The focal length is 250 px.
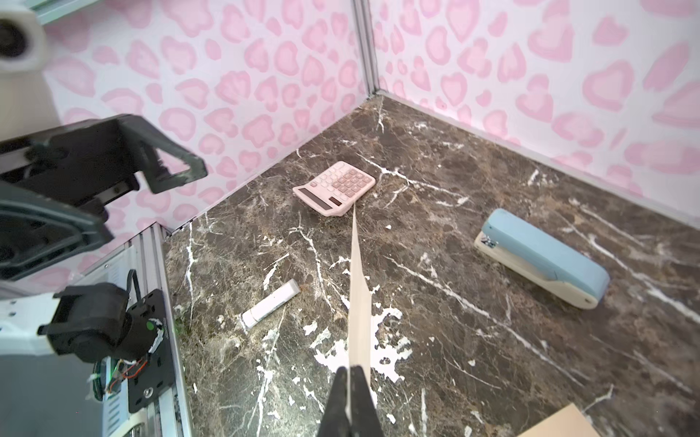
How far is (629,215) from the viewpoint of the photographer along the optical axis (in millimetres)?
367

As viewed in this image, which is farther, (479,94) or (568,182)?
(479,94)

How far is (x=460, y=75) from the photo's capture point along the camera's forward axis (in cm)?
53.7

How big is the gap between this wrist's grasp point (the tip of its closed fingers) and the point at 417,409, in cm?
27.9

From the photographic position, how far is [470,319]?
34.1 centimetres

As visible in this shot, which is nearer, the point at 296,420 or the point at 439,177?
the point at 296,420

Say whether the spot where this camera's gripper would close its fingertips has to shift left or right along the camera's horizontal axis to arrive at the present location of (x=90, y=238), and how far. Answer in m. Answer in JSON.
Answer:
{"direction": "left", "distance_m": 0.149}

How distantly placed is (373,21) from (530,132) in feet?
1.573

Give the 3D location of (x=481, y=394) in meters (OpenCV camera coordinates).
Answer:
(0.160, 0.196, 0.292)

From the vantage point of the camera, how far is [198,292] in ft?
1.587

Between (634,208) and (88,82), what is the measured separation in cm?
95.2

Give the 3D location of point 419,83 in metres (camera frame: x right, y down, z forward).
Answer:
(0.187, -0.334, 0.646)

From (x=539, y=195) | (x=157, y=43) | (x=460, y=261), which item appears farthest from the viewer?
(x=157, y=43)

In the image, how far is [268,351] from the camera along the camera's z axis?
15.17 inches

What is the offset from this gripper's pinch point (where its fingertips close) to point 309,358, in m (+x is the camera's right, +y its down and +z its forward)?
(-0.057, 0.143, 0.269)

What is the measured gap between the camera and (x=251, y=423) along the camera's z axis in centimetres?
33.5

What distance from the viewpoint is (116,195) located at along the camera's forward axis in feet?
0.734

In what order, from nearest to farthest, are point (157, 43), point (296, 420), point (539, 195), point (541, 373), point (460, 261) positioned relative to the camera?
point (541, 373) → point (296, 420) → point (460, 261) → point (539, 195) → point (157, 43)

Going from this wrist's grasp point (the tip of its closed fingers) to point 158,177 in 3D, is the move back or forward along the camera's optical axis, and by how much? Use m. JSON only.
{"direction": "forward", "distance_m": 0.136}

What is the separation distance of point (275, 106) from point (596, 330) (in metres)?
0.752

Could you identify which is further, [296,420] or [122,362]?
[122,362]

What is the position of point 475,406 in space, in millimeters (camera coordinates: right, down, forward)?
(149, 206, 288)

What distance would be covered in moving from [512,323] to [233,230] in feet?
1.779

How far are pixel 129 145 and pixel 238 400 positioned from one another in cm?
34.0

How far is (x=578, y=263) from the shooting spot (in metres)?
0.299

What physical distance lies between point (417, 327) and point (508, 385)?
0.382ft

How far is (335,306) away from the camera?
0.399m
